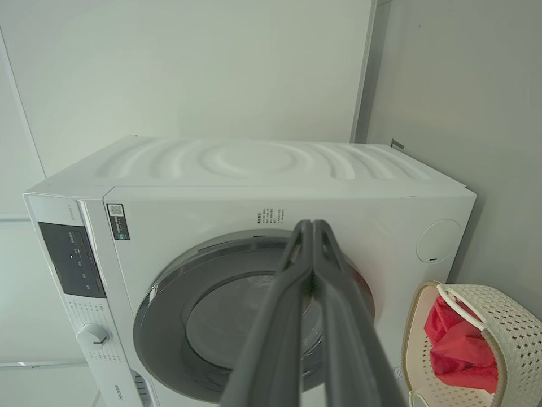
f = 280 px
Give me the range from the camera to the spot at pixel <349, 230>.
498 millimeters

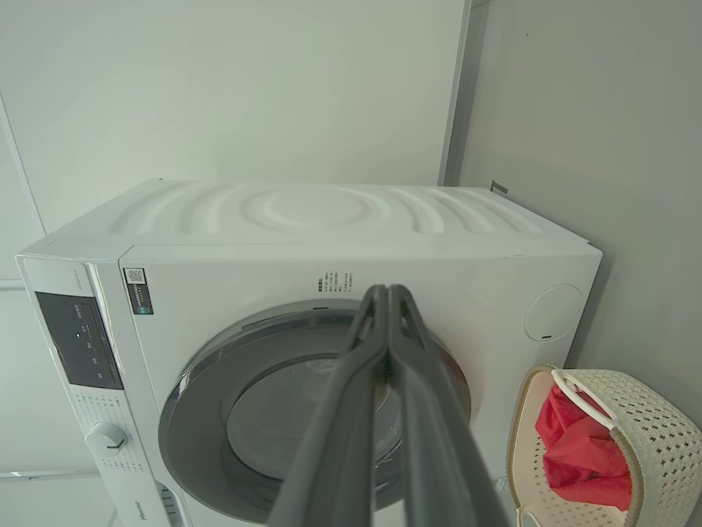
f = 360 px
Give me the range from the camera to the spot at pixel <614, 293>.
496 millimeters

